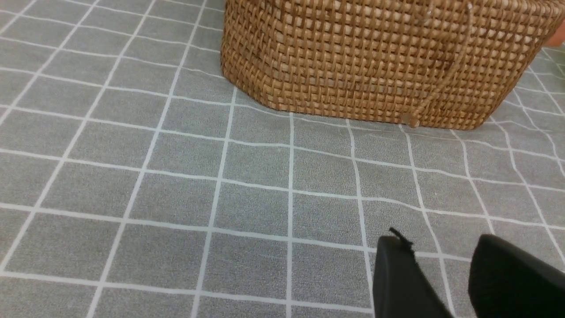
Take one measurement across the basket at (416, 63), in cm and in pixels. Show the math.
Real size ≈ 24.9 cm
Edges: (221, 64), (528, 64)
Apparent size = 528 − 221 = 307 px
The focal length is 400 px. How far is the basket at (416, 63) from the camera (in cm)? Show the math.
Depth = focal length × real size ÷ apparent size = 400 × 24.9 ÷ 307 = 32.4 cm
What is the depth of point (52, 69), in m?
0.316
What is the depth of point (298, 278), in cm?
23.0
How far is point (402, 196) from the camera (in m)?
0.291
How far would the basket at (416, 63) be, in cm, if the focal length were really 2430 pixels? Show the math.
Depth = focal length × real size ÷ apparent size = 2430 × 24.9 ÷ 307 = 197.1 cm
